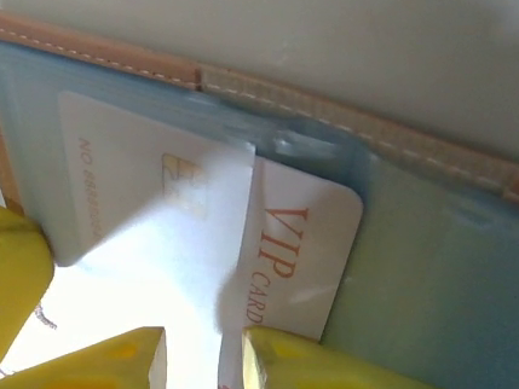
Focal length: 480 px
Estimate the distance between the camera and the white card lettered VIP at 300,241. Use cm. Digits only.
7.3
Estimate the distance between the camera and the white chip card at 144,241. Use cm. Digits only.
9.4
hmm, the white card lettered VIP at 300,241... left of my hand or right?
right
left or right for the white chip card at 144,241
left
